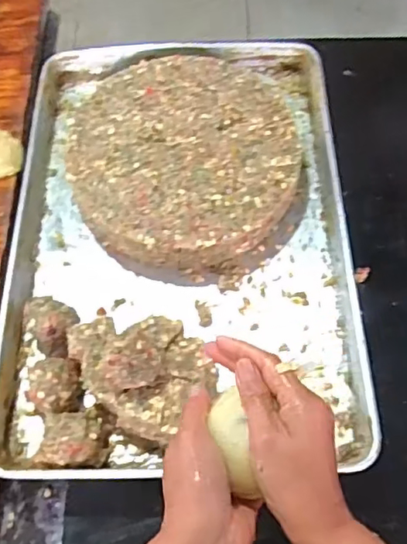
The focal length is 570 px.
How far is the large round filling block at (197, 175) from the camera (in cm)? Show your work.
Edge pixels: (64, 162), (302, 162)
True span: about 31.4 cm
Span in pixels = 302 - 64 = 238 px
Distance from the camera = focal length * true span / span in pixels = 570 * 31.4 / 238 = 75.2 cm
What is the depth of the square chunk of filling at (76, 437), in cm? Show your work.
Edge pixels: (37, 450), (110, 450)
True span: about 7.7 cm
Span in pixels = 110 - 37 = 73 px
Distance from the camera = focal length * true span / span in pixels = 570 * 7.7 / 73 = 60.1 cm
